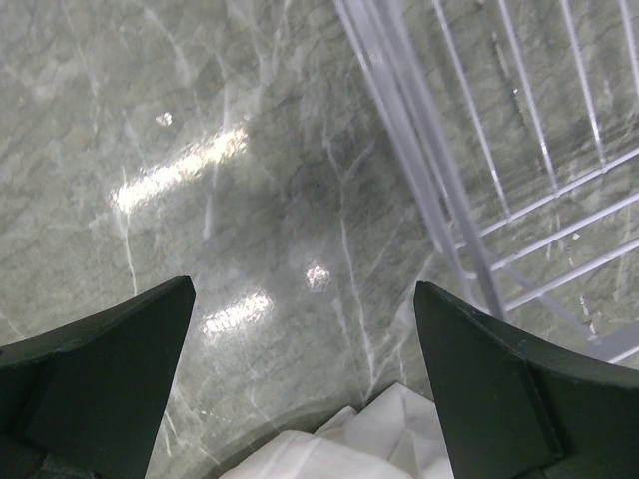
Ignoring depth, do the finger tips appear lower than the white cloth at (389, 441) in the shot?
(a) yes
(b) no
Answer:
(b)
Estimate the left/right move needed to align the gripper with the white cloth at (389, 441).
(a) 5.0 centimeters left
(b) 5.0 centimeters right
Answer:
(b)
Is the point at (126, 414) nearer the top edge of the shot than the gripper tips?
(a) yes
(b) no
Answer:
(b)
